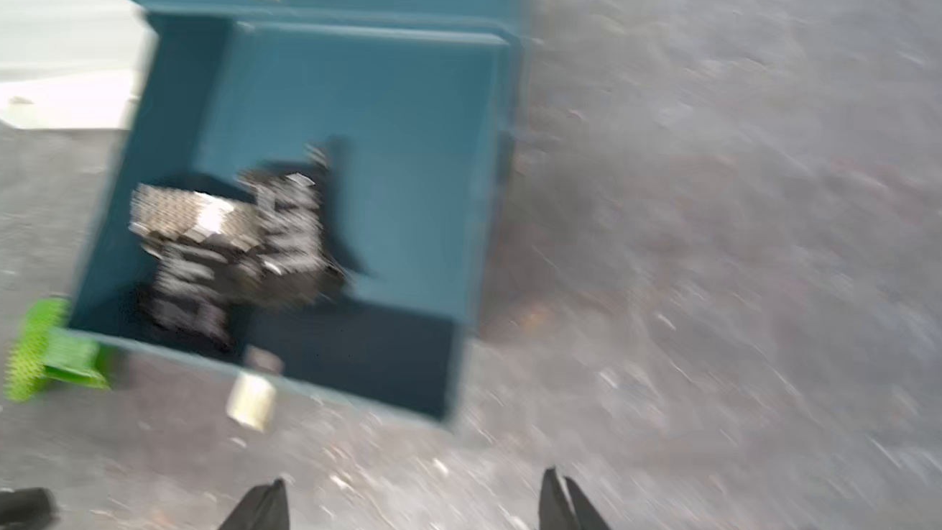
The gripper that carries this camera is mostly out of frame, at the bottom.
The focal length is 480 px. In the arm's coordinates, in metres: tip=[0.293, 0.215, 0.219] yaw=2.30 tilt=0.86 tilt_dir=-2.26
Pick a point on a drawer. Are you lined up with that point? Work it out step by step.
Drawer: at (251, 90)
Where the gripper would land if lowered straight down: (468, 479)
Offset right in the image ~ -0.118 m
Offset up in the image ~ 0.203 m
Image right, in the arm's axes = (cos(yaw), sin(yaw)) = (cos(2.30), sin(2.30)) = (-0.666, 0.746)
Image up, in the arm's axes = (-sin(yaw), cos(yaw)) = (-0.746, -0.666)
Move = offset right * image right + offset up * image up = -0.118 * (-0.666, 0.746) + 0.203 * (-0.746, -0.666) = (-0.073, -0.223) m
Goal = tip + move = (0.293, 0.215) + (-0.073, -0.223) = (0.220, -0.008) m
Distance to move = sqrt((-0.073)**2 + (-0.223)**2) = 0.235 m
Lined up (within 0.02 m)? 0.235 >= 0.02, so no
